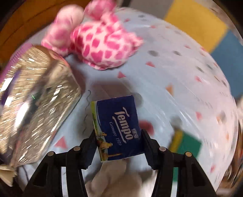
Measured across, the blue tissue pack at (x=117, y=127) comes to 4.9 centimetres.
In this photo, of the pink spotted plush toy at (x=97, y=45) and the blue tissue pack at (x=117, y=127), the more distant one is the pink spotted plush toy.
